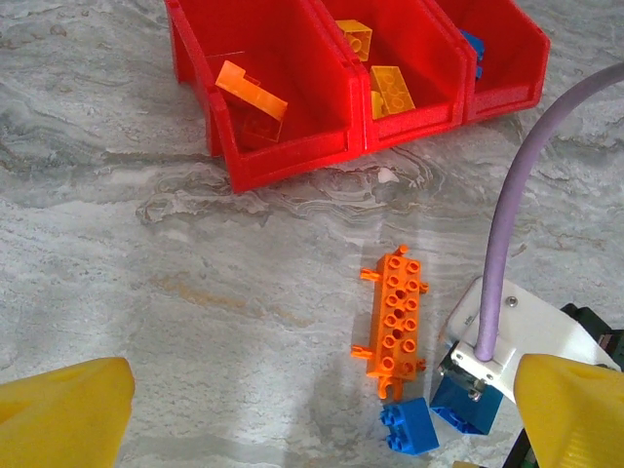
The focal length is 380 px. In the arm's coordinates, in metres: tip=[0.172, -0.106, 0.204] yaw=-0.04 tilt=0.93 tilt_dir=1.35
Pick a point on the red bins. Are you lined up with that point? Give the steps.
Red bins: at (292, 161)
Going straight down, the gripper lands at: (255, 409)
Offset right in the picture ≈ 0.014 m
Offset up in the picture ≈ 0.184 m
Picture right, in the arm's axes = (cos(yaw), sin(yaw)) = (cos(-0.04), sin(-0.04)) = (0.999, -0.040)
Picture up, in the arm's axes = (-sin(yaw), cos(yaw)) = (0.040, 0.999)
Move = offset right * picture right + offset up * picture up = 0.014 * (0.999, -0.040) + 0.184 * (0.040, 0.999) = (0.021, 0.183) m
Target = tip + move = (0.172, -0.106) + (0.021, 0.183) = (0.193, 0.077) m
Length of the move = sqrt(0.021^2 + 0.183^2) = 0.184 m
Lined up (within 0.02 m)? 0.184 >= 0.02, so no
